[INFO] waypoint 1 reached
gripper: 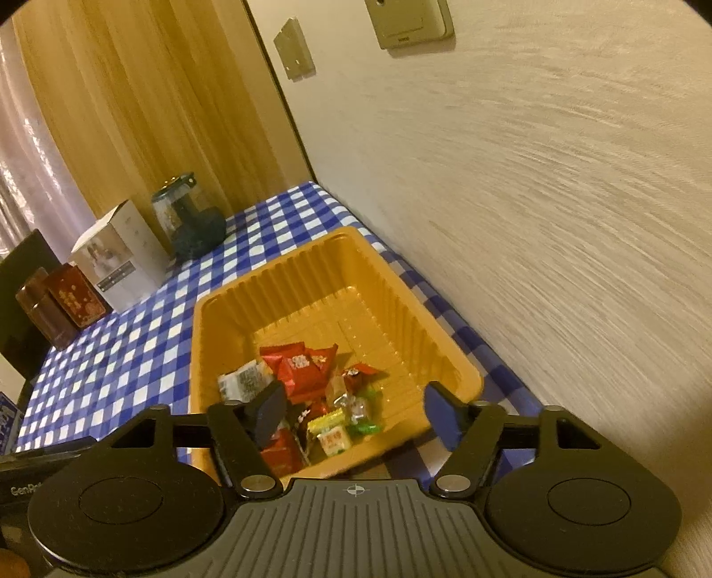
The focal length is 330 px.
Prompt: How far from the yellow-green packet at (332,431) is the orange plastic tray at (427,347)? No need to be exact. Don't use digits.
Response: four inches

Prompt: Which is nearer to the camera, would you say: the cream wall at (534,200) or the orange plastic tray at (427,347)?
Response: the cream wall

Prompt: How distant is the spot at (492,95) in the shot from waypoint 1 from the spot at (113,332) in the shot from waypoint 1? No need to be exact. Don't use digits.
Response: twenty-eight inches

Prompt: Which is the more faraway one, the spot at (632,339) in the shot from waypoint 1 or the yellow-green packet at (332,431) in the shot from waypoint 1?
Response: the yellow-green packet at (332,431) in the shot from waypoint 1

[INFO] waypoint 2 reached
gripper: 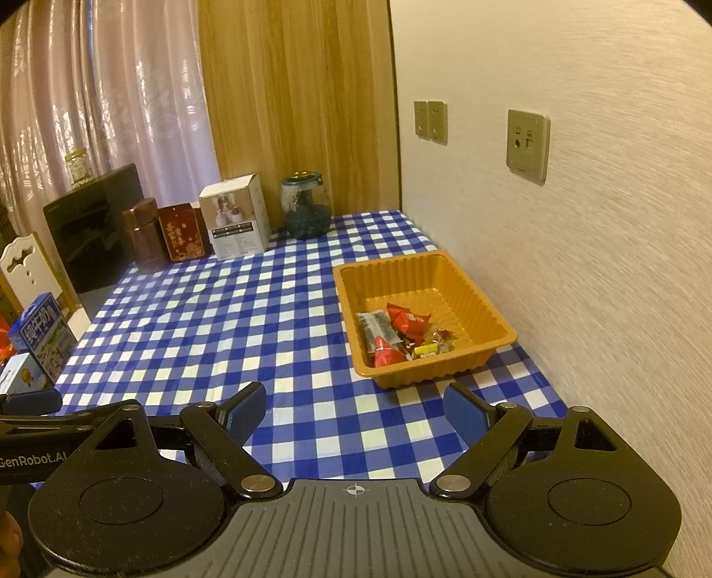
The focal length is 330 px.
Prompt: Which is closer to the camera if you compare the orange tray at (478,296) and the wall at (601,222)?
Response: the wall

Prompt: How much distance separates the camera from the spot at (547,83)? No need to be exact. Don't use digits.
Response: eleven inches

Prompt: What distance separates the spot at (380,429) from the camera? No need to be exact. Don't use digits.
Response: fifteen inches

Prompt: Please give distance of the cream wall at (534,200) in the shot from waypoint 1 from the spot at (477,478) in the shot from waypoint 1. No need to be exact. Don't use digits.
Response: six inches

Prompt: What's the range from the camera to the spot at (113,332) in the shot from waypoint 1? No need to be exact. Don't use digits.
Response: twenty-two inches

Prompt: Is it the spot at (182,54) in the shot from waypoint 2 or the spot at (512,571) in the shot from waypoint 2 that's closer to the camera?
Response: the spot at (512,571) in the shot from waypoint 2

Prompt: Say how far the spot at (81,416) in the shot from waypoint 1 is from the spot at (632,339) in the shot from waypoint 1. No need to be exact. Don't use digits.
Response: twenty-seven inches

